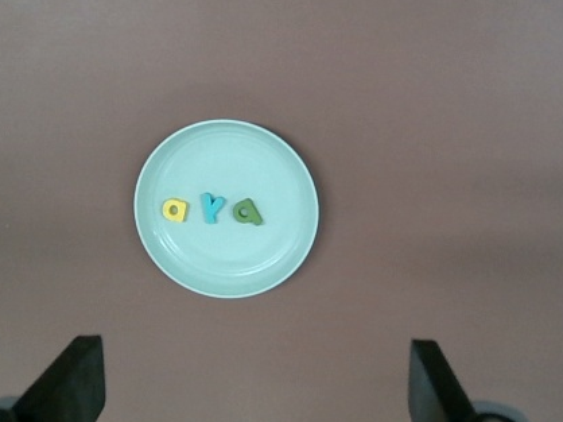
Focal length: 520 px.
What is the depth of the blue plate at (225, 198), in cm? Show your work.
Physical size ≈ 19.7 cm
Edges: (135, 208), (318, 208)
Apparent size = 318 - 135 = 183 px
Depth = focal length * physical size / apparent size = 520 * 19.7 / 183 = 56.0 cm
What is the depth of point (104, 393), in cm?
15.6
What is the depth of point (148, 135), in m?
0.571
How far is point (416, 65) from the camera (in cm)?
54.1
